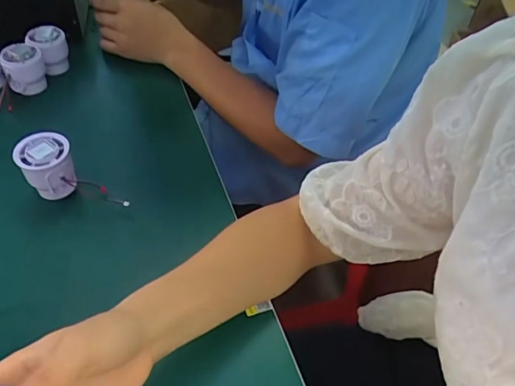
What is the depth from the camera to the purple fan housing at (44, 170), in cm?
45.7
